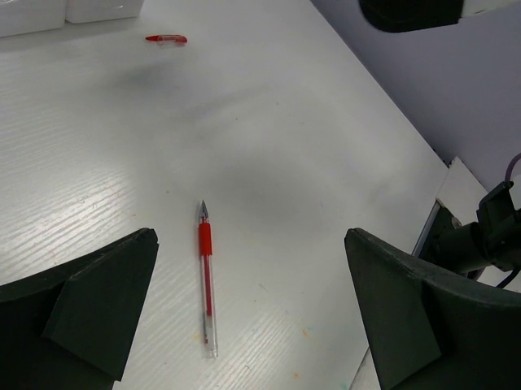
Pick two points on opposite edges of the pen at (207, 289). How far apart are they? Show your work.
True size ≈ 13.4 cm
Endpoints: (202, 201), (211, 356)
Size in pixels = √((211 − 202)² + (356 − 201)²) = 155 px
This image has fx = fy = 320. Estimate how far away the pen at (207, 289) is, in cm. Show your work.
Depth = focal length × true size ÷ size in pixels = 320 × 13.4 ÷ 155 = 27.7 cm
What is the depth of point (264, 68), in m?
0.455
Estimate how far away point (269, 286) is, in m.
0.304
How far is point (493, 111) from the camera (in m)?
0.594
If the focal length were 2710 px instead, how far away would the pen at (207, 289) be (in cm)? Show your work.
Depth = focal length × true size ÷ size in pixels = 2710 × 13.4 ÷ 155 = 234.3 cm
